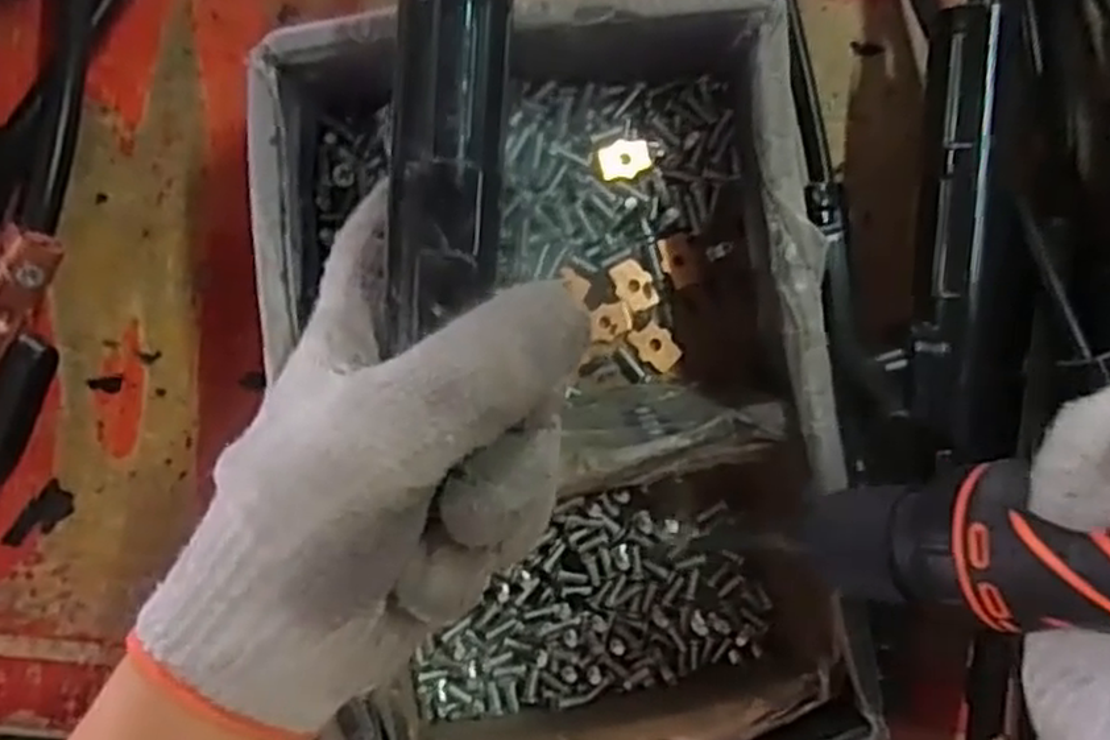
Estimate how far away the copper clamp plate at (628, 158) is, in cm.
33.7
